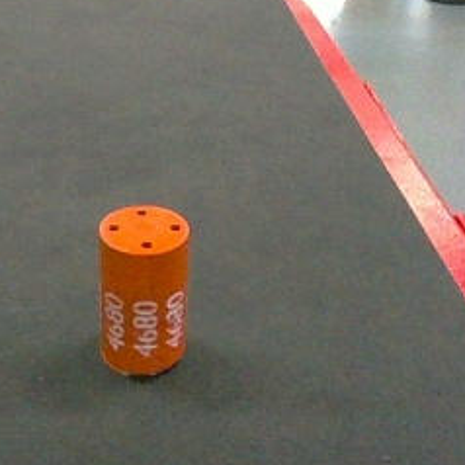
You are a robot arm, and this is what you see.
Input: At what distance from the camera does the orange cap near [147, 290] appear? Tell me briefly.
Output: That's 38.0 centimeters.
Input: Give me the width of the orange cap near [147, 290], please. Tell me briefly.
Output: It measures about 4.4 centimeters.
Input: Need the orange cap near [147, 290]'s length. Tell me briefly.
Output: My estimate is 8.9 centimeters.
